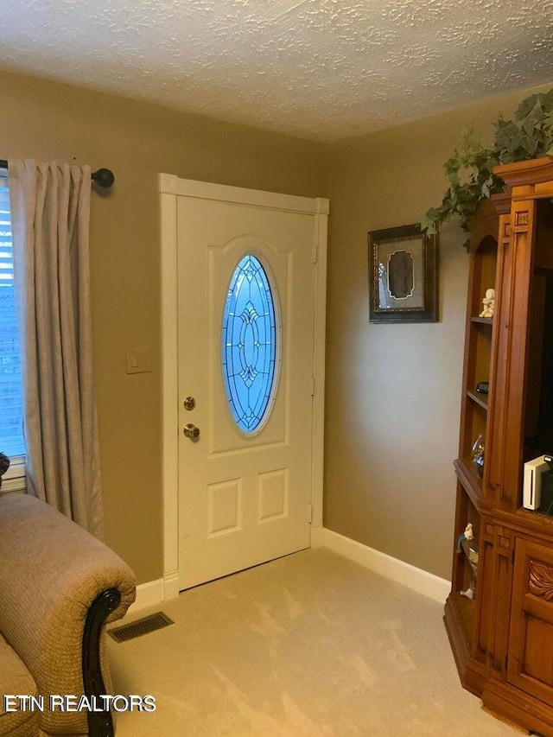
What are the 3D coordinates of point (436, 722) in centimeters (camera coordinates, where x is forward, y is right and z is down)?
(210, 56, 124)

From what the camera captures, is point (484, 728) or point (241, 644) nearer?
point (484, 728)

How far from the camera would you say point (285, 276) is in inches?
127

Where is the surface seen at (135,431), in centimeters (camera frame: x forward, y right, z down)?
(279, -66, 29)

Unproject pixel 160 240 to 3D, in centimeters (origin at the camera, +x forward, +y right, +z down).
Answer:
(277, -54, -59)

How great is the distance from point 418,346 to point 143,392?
53.4 inches

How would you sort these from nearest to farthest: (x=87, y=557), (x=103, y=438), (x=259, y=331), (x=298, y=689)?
1. (x=87, y=557)
2. (x=298, y=689)
3. (x=103, y=438)
4. (x=259, y=331)

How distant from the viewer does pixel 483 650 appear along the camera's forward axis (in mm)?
2203

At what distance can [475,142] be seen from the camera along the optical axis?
7.78 ft

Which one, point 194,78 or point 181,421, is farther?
point 181,421

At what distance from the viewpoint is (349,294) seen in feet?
10.9

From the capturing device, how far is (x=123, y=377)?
2.72m

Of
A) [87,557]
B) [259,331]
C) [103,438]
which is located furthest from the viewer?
[259,331]

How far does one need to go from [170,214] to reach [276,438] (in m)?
1.32

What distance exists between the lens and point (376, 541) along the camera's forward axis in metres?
3.28

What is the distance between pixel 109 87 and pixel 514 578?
2.46 metres

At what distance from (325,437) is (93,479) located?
1428 millimetres

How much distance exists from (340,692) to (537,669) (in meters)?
0.71

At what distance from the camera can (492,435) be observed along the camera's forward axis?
212 cm

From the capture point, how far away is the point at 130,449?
2.78m

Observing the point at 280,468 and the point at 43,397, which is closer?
the point at 43,397

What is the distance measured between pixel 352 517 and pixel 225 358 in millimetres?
1188

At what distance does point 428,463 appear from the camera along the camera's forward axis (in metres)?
2.98
